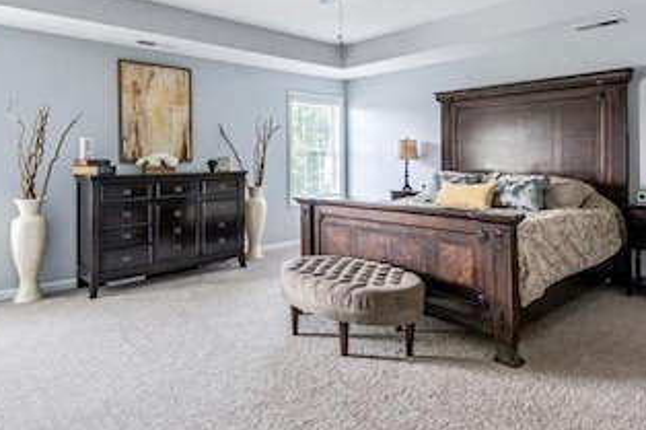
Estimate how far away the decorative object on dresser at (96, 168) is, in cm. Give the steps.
Opposite edges: (72, 167), (115, 168)
Physical span ≈ 41.1 cm
Span in pixels = √((115 - 72)² + (168 - 167)²) = 43 px
Focal length ≈ 490 px
Depth = focal length × physical span / span in pixels = 490 × 41.1 / 43 = 468.3 cm
